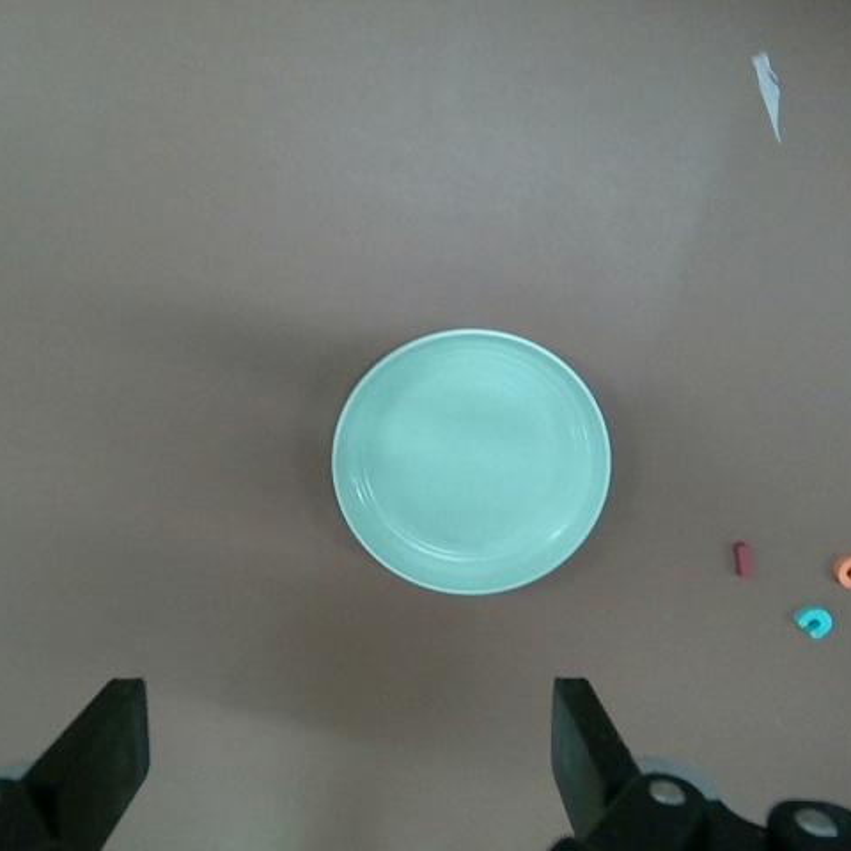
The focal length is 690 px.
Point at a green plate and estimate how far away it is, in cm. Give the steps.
Position in the image: (470, 460)
Endpoints: (334, 461), (610, 461)
Size in the image = 610 - 334 = 276 px
Physical size: about 19.6 cm
Distance = focal length * physical size / size in the image = 690 * 19.6 / 276 = 49.0 cm
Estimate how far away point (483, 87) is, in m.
0.450
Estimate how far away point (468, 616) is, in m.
0.549
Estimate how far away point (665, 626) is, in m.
0.540
